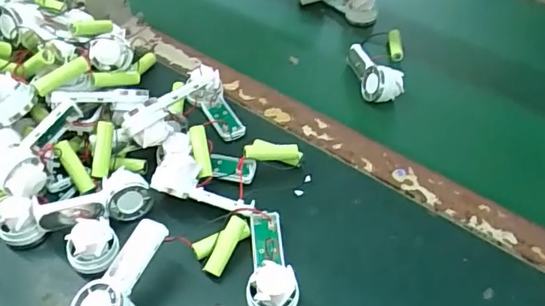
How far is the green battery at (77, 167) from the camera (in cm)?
45.6
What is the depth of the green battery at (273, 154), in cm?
48.5
